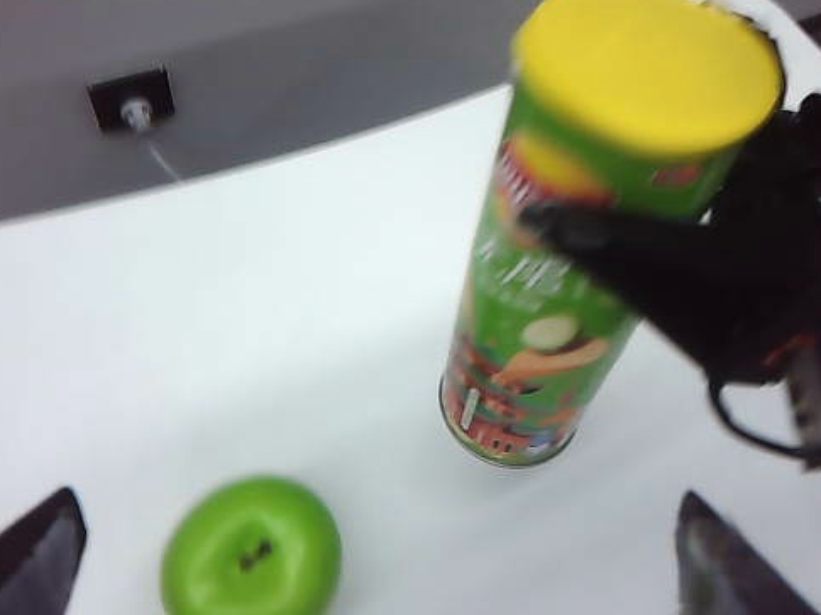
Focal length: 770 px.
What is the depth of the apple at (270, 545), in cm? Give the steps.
Real size ~ 7.5 cm
Opposite edges: (168, 545), (339, 545)
Apparent size = 339 - 168 = 171 px
Depth = focal length * real size / apparent size = 770 * 7.5 / 171 = 33.8 cm
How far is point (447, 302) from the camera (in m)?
0.49
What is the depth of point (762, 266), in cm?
21.5
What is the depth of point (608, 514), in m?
0.43
